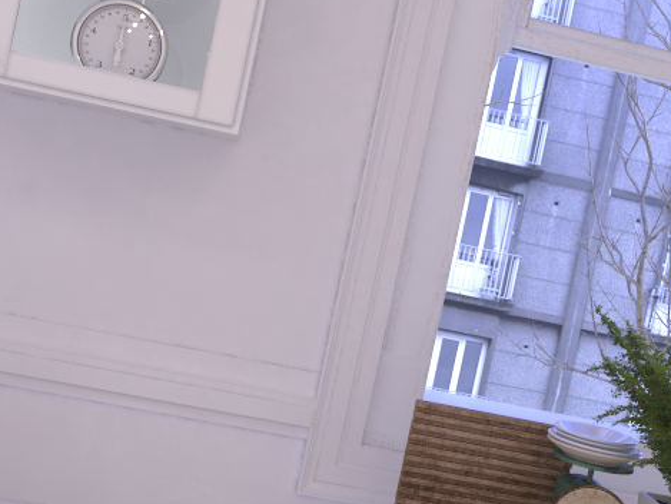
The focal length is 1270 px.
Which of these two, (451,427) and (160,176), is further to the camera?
(160,176)

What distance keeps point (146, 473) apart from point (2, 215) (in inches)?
22.0

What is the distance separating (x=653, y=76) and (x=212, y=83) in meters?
1.05

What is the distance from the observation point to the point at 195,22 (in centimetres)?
204

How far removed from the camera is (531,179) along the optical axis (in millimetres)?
5880

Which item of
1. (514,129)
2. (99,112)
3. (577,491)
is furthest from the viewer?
(514,129)

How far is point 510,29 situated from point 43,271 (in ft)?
3.44

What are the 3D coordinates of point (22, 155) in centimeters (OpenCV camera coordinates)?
(-58, -18, 242)

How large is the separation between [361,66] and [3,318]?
32.6 inches

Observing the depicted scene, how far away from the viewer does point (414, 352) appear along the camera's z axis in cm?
254

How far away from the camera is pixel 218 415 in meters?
2.47

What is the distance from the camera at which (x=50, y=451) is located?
8.08ft

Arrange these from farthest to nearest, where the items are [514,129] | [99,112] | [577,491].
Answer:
[514,129] > [99,112] > [577,491]

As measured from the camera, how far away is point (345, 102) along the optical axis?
246 centimetres

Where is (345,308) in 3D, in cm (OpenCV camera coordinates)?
(2, 11, 248)

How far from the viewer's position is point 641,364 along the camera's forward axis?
75.8 inches

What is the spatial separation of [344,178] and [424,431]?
21.5 inches

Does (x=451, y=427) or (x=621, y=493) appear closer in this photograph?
(x=451, y=427)

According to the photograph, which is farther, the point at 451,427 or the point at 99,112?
the point at 99,112

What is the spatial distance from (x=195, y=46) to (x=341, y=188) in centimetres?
53

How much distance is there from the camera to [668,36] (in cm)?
265

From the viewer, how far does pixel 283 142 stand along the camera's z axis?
8.06 ft

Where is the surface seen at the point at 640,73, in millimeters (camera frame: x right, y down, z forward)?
(641, -375, 2633)
